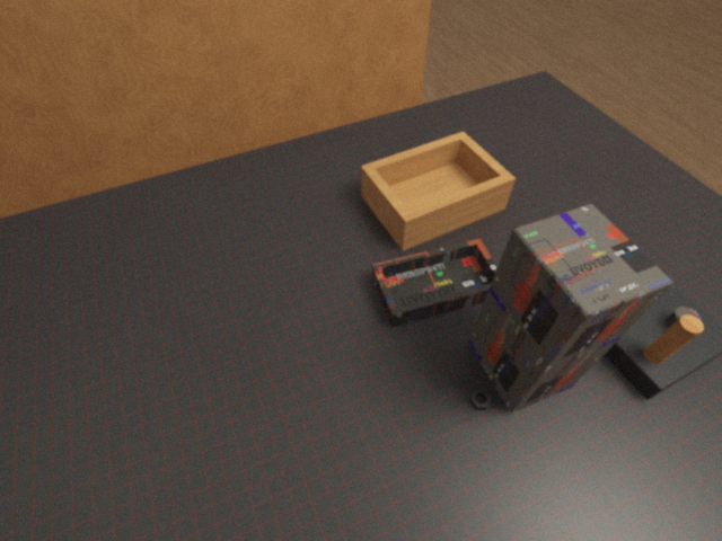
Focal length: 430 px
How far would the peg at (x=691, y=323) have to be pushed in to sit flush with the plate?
0.035 m
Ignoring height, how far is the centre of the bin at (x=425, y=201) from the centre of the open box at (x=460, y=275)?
0.082 m
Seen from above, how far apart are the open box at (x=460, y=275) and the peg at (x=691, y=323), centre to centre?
0.126 m
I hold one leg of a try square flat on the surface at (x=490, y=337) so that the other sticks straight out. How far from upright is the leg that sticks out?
90°
